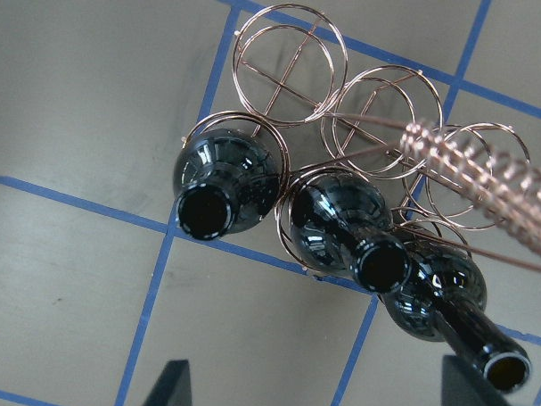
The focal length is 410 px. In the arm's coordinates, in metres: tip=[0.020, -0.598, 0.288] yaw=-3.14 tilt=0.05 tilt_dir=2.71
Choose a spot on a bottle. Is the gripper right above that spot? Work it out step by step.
Bottle: pixel (340, 216)
Going straight down, the gripper lands at: (281, 238)
Error right in the image ≈ 0.029 m
Error up in the image ≈ 0.046 m
Image right, in the arm's axes = (cos(yaw), sin(yaw)) = (cos(-3.14), sin(-3.14)) = (-1.000, -0.002)
Image up, in the arm's axes = (-sin(yaw), cos(yaw)) = (0.002, -1.000)
Move = error right * image right + error up * image up = 0.029 * (-1.000, -0.002) + 0.046 * (0.002, -1.000) = (-0.029, -0.046) m
Goal = tip + move = (0.020, -0.598) + (-0.029, -0.046) = (-0.009, -0.644) m
Length of the move = sqrt((-0.029)^2 + (-0.046)^2) = 0.054 m
Lined up (within 0.02 m)? 0.054 >= 0.02, so no
